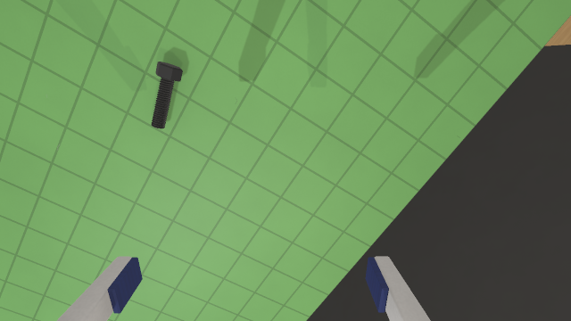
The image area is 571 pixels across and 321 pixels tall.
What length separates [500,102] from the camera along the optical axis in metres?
0.60

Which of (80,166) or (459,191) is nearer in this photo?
(80,166)

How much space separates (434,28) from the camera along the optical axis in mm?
160

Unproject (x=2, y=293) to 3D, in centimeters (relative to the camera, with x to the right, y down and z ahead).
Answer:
(-22.0, 10.4, 21.0)

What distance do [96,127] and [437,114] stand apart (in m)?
0.22

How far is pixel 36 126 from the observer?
16.8 cm

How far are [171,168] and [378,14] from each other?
16.0 cm

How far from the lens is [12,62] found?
15.6cm

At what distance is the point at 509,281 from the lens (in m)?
0.41

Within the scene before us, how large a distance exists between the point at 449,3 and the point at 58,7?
0.717 ft

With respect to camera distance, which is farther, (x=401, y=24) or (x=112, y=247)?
(x=112, y=247)

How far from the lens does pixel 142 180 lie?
0.603 feet

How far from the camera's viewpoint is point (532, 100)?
531mm

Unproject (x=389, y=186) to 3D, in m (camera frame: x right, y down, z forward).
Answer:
(0.075, 0.019, 0.194)

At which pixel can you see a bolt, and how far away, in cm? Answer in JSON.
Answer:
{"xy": [164, 92], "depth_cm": 15.6}

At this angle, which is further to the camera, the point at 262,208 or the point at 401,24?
the point at 262,208

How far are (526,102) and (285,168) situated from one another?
61.0 centimetres

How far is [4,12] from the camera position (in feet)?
0.48
